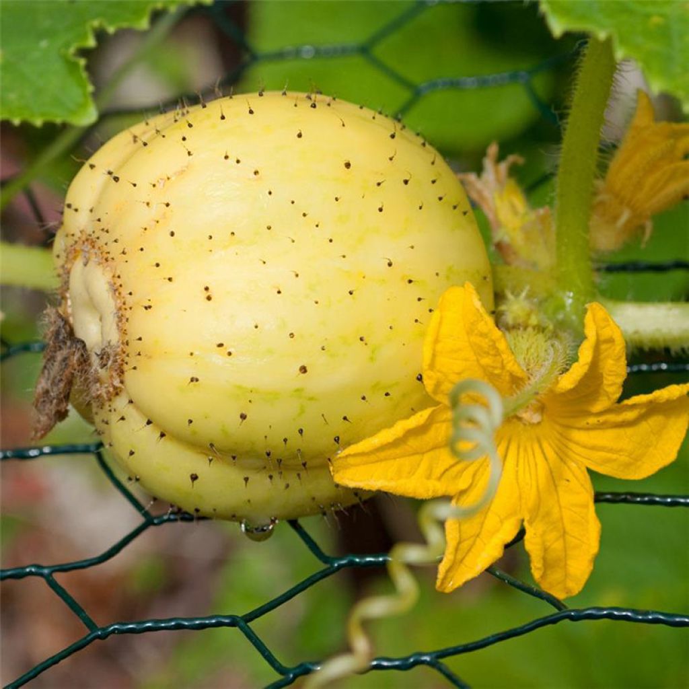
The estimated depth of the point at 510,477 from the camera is 0.237 m.
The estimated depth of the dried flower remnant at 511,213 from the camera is 0.272 m.
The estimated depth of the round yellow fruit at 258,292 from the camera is 0.233 m.
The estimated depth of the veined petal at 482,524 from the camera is 0.234 m.
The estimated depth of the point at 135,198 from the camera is 0.245 m.
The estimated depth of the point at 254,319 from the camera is 0.232 m.
